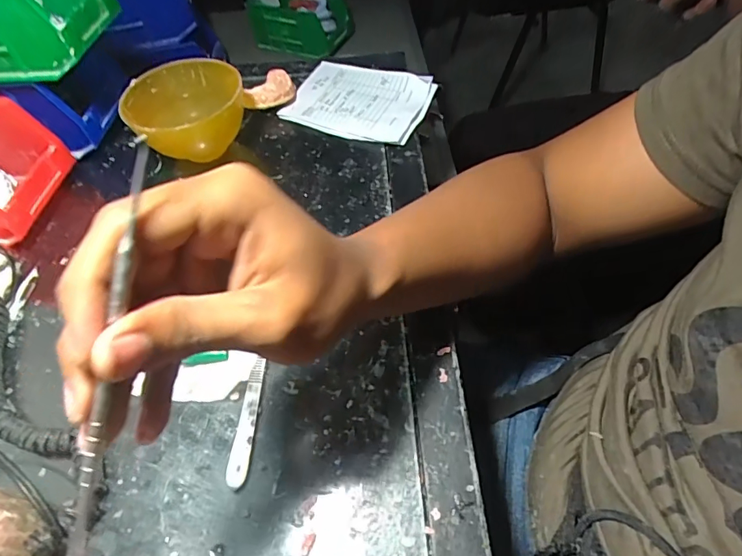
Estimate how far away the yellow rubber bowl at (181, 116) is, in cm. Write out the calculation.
Opposite edges: (118, 110), (244, 110)
Real span ≈ 12.5 cm
Apparent span = 244 − 118 = 126 px
Focal length ≈ 460 px
Depth = focal length × real span / apparent span = 460 × 12.5 / 126 = 45.6 cm
